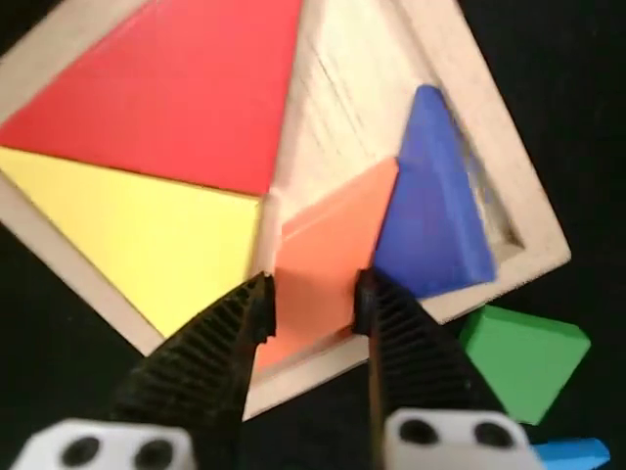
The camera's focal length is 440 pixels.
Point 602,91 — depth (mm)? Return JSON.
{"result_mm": 106}
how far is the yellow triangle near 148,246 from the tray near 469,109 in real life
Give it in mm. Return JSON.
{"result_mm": 88}
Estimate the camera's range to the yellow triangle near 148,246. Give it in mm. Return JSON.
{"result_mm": 119}
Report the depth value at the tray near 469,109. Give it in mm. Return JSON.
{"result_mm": 103}
